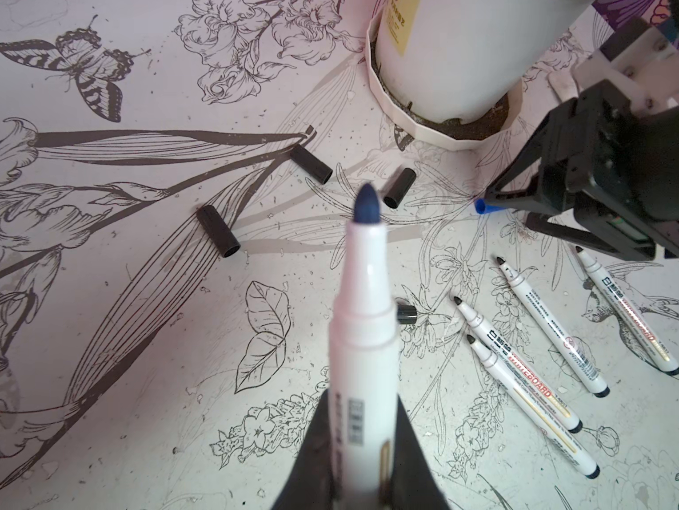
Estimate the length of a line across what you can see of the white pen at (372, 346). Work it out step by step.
Actual span: about 1.3 cm
Opposite edges: (328, 345), (398, 348)
Span in pixels = sqrt((398 - 328)^2 + (348 - 345)^2) = 70 px
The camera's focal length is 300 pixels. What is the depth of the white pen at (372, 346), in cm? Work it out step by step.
Depth = focal length * actual span / span in pixels = 300 * 1.3 / 70 = 5.6 cm
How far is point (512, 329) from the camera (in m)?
0.246
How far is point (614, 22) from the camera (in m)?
0.449
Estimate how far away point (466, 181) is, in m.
0.280
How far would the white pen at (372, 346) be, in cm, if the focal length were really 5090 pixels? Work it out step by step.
Depth = focal length * actual span / span in pixels = 5090 * 1.3 / 70 = 94.5 cm
